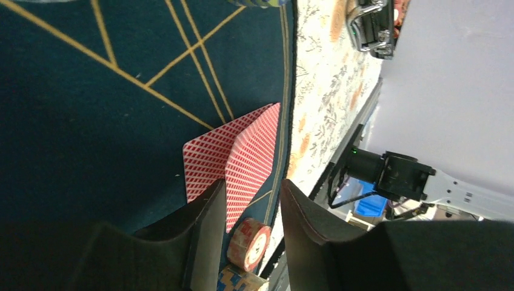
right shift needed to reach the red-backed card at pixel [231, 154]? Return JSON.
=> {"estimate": false}
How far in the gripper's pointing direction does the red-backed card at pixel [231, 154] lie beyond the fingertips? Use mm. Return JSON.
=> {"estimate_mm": 16}
